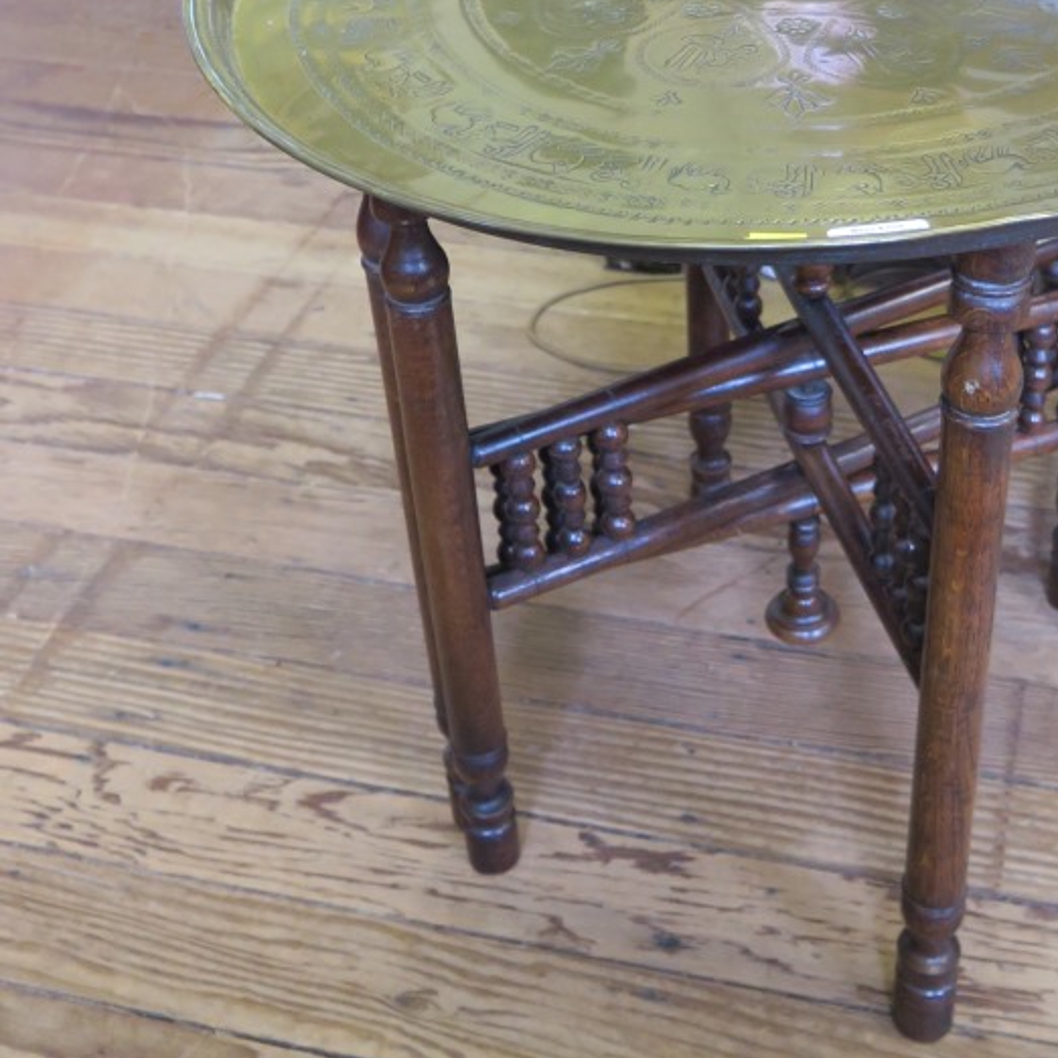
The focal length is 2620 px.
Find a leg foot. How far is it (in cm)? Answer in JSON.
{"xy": [927, 977], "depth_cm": 132.4}
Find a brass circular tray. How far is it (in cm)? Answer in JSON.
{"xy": [793, 7], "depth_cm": 124.9}
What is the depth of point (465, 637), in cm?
132.2
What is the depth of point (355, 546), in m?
1.660
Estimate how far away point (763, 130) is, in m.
1.162
